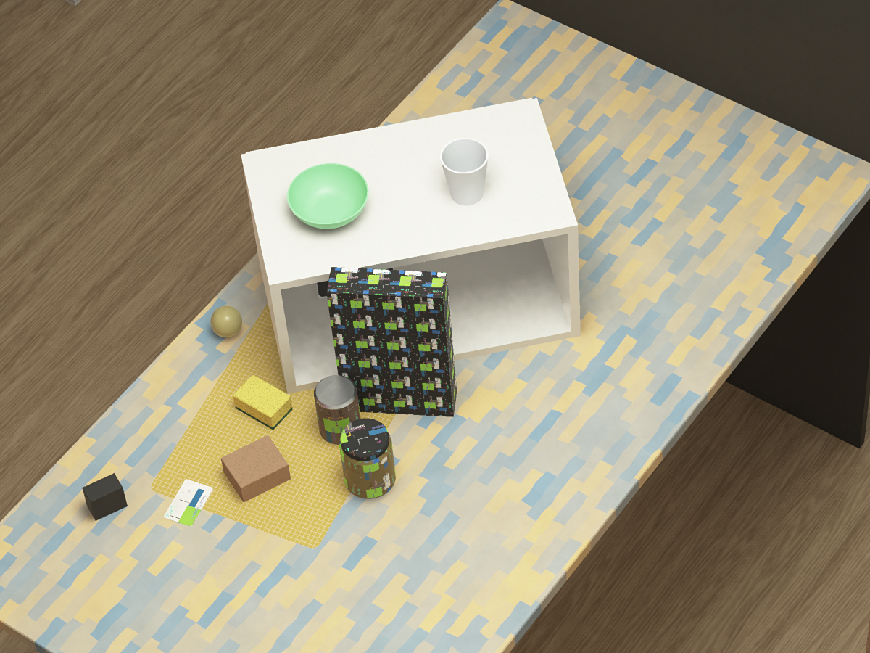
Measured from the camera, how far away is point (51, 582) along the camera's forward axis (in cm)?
442.6

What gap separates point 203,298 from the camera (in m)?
5.933

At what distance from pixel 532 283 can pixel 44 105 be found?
1.995 m

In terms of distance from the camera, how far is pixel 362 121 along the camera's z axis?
20.500ft

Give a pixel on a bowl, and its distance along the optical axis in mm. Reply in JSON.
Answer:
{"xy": [328, 195], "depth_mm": 4529}

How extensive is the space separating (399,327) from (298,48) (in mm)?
2127

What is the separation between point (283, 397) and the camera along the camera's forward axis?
4595 millimetres

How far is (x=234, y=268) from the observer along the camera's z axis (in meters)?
5.983

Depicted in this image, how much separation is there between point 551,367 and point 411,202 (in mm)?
400

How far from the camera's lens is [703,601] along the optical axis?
5349 mm

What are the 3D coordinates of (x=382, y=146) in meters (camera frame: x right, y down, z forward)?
(-0.092, -0.313, 4.600)

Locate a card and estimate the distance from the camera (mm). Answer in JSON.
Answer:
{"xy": [188, 503], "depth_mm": 4512}

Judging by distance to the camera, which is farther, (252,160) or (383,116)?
(383,116)

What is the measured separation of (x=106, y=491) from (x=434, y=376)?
0.590 m

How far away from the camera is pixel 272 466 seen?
4.496 metres

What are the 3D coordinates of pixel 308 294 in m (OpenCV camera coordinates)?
(-0.229, -0.057, 4.766)

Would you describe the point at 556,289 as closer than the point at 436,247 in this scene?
No

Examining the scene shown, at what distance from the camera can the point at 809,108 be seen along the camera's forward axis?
16.104 ft

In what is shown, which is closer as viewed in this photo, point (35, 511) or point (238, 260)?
point (35, 511)
